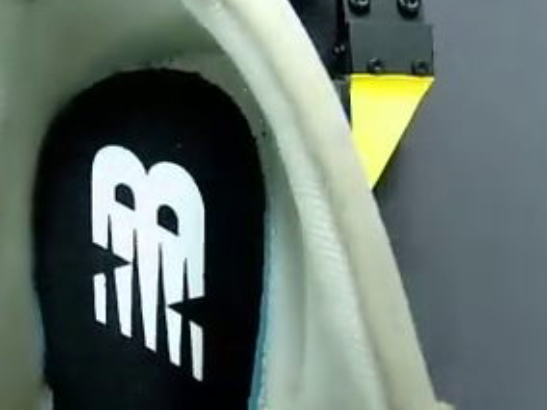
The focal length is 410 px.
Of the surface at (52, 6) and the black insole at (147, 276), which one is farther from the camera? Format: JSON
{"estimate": "black insole at (147, 276)"}
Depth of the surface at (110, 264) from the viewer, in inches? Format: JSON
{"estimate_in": 3.7}
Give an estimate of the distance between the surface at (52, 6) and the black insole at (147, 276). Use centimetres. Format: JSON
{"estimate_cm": 6.7}
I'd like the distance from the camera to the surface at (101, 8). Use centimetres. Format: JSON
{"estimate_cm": 7.3}
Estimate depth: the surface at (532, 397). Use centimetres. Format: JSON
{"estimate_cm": 10.9}
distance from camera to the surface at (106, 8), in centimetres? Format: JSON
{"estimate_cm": 7.3}
